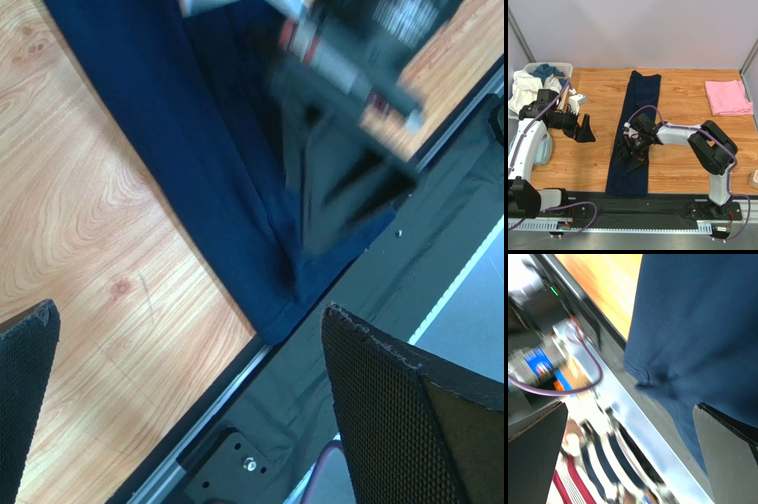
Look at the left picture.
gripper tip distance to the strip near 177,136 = 20.8 centimeters
